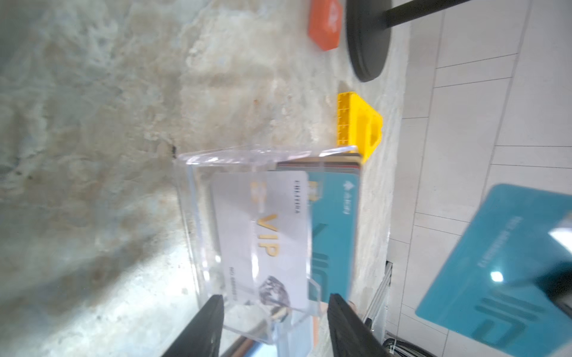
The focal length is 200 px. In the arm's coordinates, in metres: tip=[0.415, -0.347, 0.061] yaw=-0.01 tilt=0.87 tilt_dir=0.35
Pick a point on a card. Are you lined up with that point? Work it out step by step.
Card: pixel (273, 274)
Spot straight below the gripper: (213, 261)
Offset right in the image: about 0.020 m
Offset up in the image: about -0.005 m
Image right, in the arm's axes = (cos(yaw), sin(yaw)) = (cos(-0.01), sin(-0.01)) = (1.000, -0.010)
Image up, in the arm's axes = (-sin(yaw), cos(yaw)) = (0.010, 1.000)
Move = offset right * image right + offset up * image up = 0.020 * (1.000, -0.010) + (-0.005) * (0.010, 1.000) = (0.020, -0.005) m
New position = tip + move = (0.415, -0.347) + (0.020, -0.005) = (0.435, -0.352) m
Distance to move = sqrt(0.020^2 + (-0.005)^2) = 0.021 m
Lined up (within 0.02 m)? 0.021 >= 0.02, so no
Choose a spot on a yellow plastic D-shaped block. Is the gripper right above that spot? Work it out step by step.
Yellow plastic D-shaped block: pixel (360, 122)
Spot straight below the gripper: (213, 261)
Offset right in the image: about 0.215 m
Offset up in the image: about 0.097 m
Image right, in the arm's axes = (cos(yaw), sin(yaw)) = (cos(-0.01), sin(-0.01)) = (1.000, -0.010)
Image up, in the arm's axes = (-sin(yaw), cos(yaw)) = (0.010, 1.000)
Move = offset right * image right + offset up * image up = 0.215 * (1.000, -0.010) + 0.097 * (0.010, 1.000) = (0.216, 0.095) m
New position = tip + move = (0.415, -0.347) + (0.216, 0.095) = (0.631, -0.252) m
Distance to move = sqrt(0.216^2 + 0.095^2) = 0.236 m
Lined up (within 0.02 m)? 0.236 >= 0.02, so no
